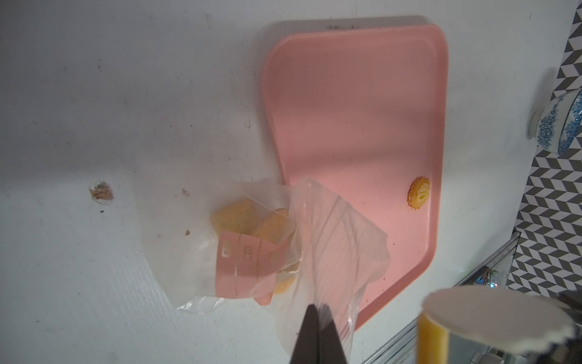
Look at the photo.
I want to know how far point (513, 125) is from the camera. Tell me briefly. Looks like 40.0 centimeters.
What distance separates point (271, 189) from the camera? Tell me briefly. Maybe 17.6 centimeters.
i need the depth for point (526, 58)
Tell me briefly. Maybe 35.9 centimeters.
